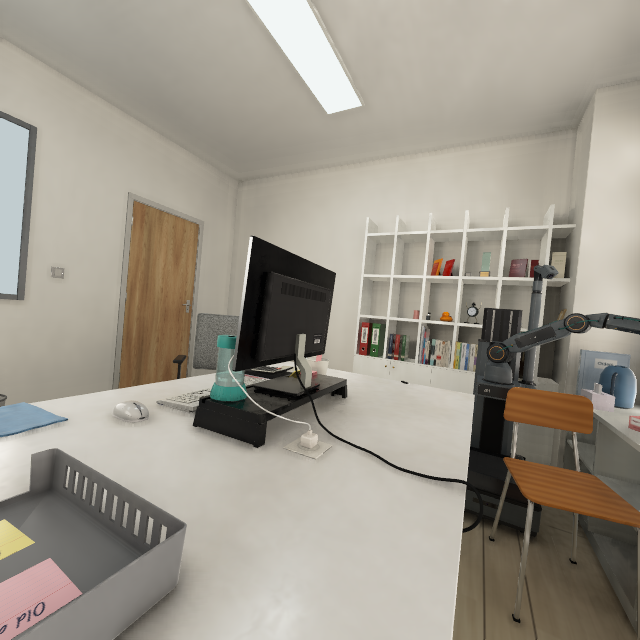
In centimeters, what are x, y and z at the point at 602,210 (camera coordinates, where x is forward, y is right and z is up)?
(205.0, 189.1, 73.3)

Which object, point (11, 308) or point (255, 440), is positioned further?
point (11, 308)

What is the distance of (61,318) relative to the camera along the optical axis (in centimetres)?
255.4

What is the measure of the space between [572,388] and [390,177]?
8.046 ft

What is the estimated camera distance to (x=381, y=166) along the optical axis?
3.24 m

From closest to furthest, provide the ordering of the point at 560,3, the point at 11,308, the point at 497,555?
the point at 497,555, the point at 560,3, the point at 11,308

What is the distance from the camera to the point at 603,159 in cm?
205.5

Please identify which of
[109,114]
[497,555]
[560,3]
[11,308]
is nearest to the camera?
[497,555]

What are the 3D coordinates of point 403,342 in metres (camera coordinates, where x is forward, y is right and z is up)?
(2.803, 0.764, -0.206)

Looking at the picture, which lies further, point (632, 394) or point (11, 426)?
point (632, 394)

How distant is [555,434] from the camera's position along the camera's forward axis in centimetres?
223.3

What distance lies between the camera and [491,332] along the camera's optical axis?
77.86 inches

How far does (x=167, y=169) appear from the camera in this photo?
3261 mm

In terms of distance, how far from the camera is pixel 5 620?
0.903 feet

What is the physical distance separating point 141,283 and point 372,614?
3443mm

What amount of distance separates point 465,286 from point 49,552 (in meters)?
3.04

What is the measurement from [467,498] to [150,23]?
3.39 m

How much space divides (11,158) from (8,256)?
700 millimetres

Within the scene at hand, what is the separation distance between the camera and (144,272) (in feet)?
10.31

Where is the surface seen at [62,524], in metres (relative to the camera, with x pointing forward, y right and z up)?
(0.395, -0.332, -0.264)

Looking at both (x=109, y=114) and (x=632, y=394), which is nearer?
(x=632, y=394)

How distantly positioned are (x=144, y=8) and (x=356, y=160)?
208.7 centimetres

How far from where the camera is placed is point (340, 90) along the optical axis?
228.9cm
